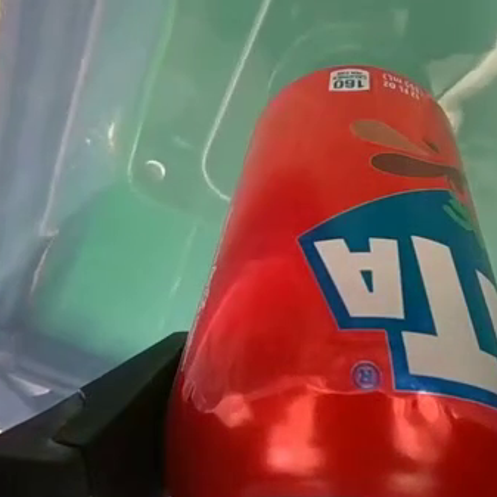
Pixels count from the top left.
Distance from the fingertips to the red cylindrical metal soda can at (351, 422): 0.048 m.
